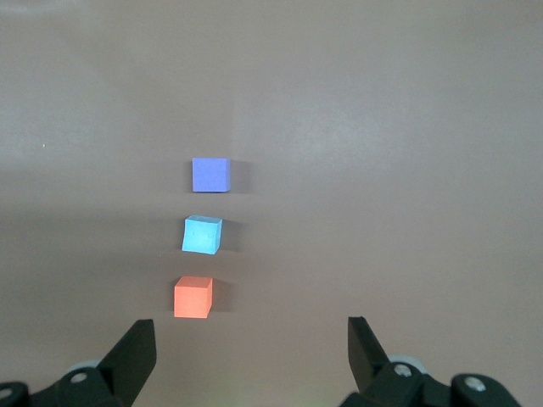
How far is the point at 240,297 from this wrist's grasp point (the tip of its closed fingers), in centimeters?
53.1

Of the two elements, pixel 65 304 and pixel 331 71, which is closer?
pixel 331 71

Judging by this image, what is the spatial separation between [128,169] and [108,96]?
0.472 feet

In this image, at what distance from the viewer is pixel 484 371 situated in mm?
695

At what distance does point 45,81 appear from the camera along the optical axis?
2.047 ft

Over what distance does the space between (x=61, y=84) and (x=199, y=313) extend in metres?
0.512

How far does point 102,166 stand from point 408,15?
25.79 inches

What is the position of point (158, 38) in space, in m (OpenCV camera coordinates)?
(-0.218, -0.315, 0.616)

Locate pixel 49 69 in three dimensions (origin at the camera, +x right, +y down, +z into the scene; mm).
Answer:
(-428, -260, 621)

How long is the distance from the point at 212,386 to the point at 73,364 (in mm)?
299

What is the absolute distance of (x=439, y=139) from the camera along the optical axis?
0.638 meters

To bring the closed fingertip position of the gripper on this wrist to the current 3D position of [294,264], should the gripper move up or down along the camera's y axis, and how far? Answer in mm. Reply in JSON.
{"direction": "down", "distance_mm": 62}

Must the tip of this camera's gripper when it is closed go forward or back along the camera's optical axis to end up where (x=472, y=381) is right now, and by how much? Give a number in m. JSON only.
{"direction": "back", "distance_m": 0.067}

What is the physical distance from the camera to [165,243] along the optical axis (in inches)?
26.08

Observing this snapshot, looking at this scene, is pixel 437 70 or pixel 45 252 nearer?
pixel 437 70

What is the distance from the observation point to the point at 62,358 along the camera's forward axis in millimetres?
690

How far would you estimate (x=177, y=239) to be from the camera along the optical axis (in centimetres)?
66.2

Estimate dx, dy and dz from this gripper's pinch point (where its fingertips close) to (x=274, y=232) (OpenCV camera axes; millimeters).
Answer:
(12, -4, 496)

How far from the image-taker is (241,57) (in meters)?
0.620

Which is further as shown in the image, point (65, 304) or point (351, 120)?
point (65, 304)

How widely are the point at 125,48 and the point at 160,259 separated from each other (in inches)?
16.26

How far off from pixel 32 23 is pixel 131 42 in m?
0.186

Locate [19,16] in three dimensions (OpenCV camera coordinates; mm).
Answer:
(-474, -352, 611)

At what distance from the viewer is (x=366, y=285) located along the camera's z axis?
0.672 meters

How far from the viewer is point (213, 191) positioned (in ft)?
1.954
